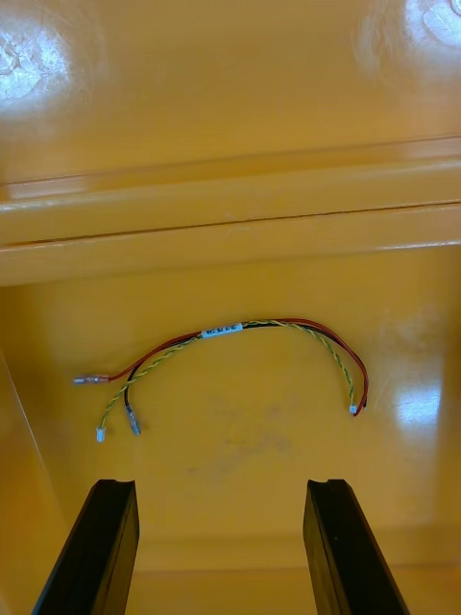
distance camera pixel (397, 552)

Roughly 11.3 inches.

How far off is pixel (132, 376) from pixel (397, 552)?

Roughly 9.7 inches.

Please tell me the depth of pixel (369, 419) as seen from the camera.

Roughly 9.5 inches.

nearer the camera? pixel (233, 517) or pixel (237, 382)

Pixel (237, 382).

what depth is pixel (303, 189) at

Roughly 5.0 inches.

How far away from the viewer does pixel (33, 581) sit?

Roughly 9.7 inches.

Estimate the camera's range to pixel (132, 376).

Roughly 9.1 inches.

How long would a straight line from pixel (33, 581) to pixel (233, 517) be?

Roughly 5.5 inches.

